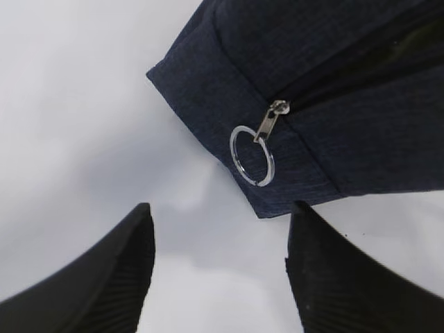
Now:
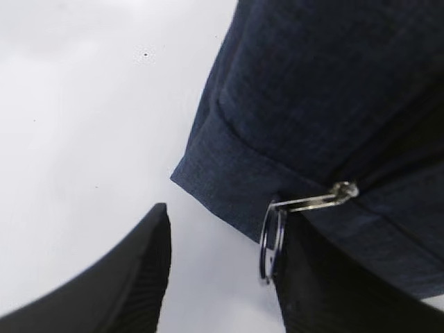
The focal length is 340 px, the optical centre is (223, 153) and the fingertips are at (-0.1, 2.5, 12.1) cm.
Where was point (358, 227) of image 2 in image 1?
[280, 141]
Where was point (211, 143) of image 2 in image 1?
[197, 45]
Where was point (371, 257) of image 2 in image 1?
[282, 167]
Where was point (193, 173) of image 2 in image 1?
[170, 71]
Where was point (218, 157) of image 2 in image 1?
[198, 57]
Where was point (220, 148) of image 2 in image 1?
[203, 49]
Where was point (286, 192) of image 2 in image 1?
[239, 101]
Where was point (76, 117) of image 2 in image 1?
out of view
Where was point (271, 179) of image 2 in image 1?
[232, 86]
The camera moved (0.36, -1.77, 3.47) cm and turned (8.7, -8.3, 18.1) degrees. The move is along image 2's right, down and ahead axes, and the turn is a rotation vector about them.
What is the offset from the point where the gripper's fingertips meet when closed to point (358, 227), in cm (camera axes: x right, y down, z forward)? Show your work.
Match in image 1: (280, 141)
Lens distortion: small
With the camera's turn undone = (280, 141) rotated by (-8.7, 8.3, -18.1) degrees = (333, 167)
Shift in y = 167 - 227 = -60 px
Pixels from centre = 167 - 153 = 14 px
Depth = (focal length * move down - pixels from centre * move ahead) / shift = (340 * (-1.77) - 14 * 3.47) / (-60) = (-601.8 - 48.58) / (-60) = -650.38 / (-60) = 10.8 cm
Right of the camera = (x - centre x) * depth / focal length = (358 - 223) * 10.8 / 340 = 4.3 cm
Down from the camera = (y - centre y) * depth / focal length = (227 - 153) * 10.8 / 340 = 2.4 cm
Offset = (right, down, depth) - fingertips = (4.3, 2.4, 10.8) - (-0.1, 2.5, 12.1) = (4.4, -0.1, -1.3) cm
Would the fingertips close on that exact spot? maybe
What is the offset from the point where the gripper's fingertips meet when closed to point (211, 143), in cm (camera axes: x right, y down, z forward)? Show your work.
Match in image 1: (197, 45)
Lens distortion: small
With the camera's turn undone = (197, 45) rotated by (-8.7, 8.3, -18.1) degrees = (223, 105)
Shift in y = 105 - 143 = -38 px
Pixels from centre = 105 - 153 = -48 px
Depth = (focal length * move down - pixels from centre * move ahead) / shift = (340 * (-1.77) - (-48) * 3.47) / (-38) = (-601.8 - (-166.56)) / (-38) = -435.24 / (-38) = 11.5 cm
Right of the camera = (x - centre x) * depth / focal length = (211 - 223) * 11.5 / 340 = -0.4 cm
Down from the camera = (y - centre y) * depth / focal length = (143 - 153) * 11.5 / 340 = -0.3 cm
Offset = (right, down, depth) - fingertips = (-0.4, -0.3, 11.5) - (-0.1, 2.5, 12.1) = (-0.3, -2.8, -0.6) cm
Would the fingertips close on that exact spot? no
